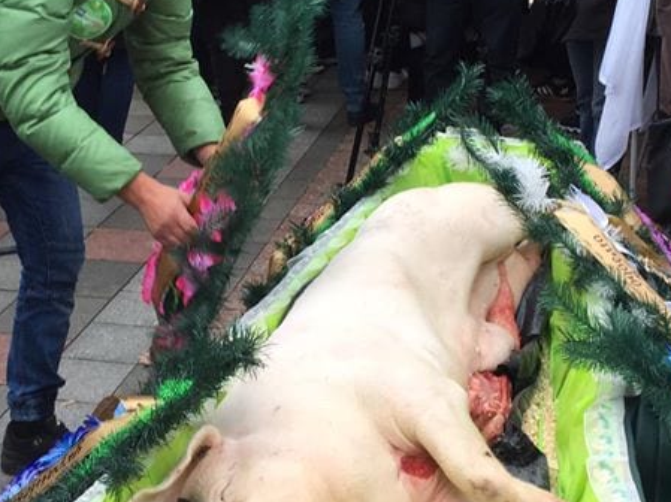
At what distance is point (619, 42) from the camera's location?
191 inches

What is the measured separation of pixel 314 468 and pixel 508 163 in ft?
4.87

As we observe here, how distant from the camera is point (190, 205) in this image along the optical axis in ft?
8.42

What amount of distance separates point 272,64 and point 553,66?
466 centimetres

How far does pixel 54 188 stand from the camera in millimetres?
3242

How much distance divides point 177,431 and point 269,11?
102cm

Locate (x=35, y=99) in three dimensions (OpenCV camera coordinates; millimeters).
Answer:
(-640, -323, 2590)

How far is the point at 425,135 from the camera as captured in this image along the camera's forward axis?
3784 millimetres

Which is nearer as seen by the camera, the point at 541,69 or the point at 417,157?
the point at 417,157

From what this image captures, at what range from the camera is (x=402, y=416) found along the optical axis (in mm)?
2394

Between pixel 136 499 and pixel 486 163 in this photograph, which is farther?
pixel 486 163

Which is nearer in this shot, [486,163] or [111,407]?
[111,407]

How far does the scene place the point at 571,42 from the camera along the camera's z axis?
5650 millimetres

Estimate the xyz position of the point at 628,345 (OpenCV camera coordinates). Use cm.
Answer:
(58, 19, 250)

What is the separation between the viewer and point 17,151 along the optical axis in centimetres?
312

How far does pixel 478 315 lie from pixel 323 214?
2.55 feet

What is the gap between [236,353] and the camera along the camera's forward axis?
217cm

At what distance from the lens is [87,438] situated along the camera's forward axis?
2.39 m

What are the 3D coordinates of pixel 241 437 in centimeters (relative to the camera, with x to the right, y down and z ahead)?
(-18, 35, 233)

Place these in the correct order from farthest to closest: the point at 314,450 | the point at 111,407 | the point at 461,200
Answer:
1. the point at 461,200
2. the point at 111,407
3. the point at 314,450

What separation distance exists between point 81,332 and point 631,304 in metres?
2.31

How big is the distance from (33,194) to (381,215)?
0.92 metres

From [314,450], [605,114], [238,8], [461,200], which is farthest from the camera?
[238,8]
